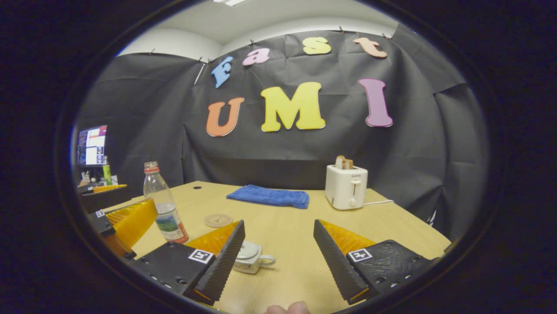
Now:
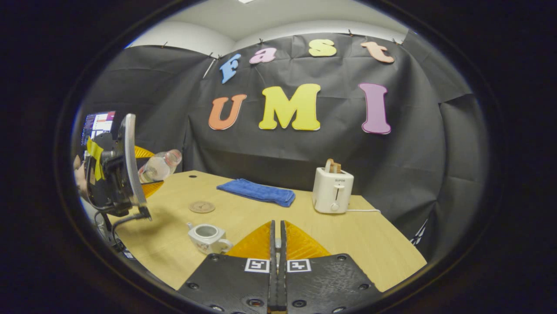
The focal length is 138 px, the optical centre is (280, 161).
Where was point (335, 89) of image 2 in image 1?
[335, 86]
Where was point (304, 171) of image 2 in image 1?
[313, 170]
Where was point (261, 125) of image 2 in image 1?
[263, 128]
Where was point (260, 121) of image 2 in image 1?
[262, 123]
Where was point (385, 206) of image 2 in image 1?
[396, 196]
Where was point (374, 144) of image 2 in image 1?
[379, 137]
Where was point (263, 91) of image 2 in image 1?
[262, 93]
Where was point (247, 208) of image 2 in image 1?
[266, 214]
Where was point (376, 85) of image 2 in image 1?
[374, 80]
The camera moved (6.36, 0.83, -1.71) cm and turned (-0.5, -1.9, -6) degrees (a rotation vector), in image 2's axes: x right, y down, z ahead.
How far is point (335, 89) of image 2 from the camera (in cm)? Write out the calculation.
In image 1: (335, 86)
Lens distortion: too large to triangulate
Depth by eye ≈ 57.9 cm
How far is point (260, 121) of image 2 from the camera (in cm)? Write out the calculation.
In image 1: (262, 123)
Lens distortion: too large to triangulate
Depth by eye ≈ 76.1 cm
